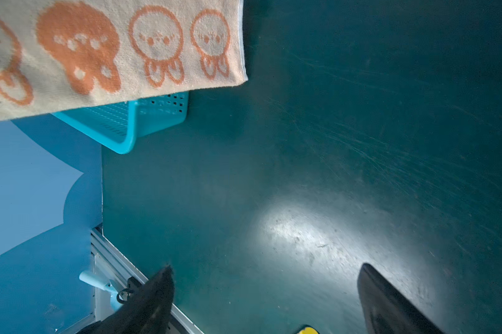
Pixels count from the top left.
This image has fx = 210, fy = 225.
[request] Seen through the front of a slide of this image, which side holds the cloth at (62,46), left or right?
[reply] left
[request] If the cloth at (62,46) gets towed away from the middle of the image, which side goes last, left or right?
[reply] right
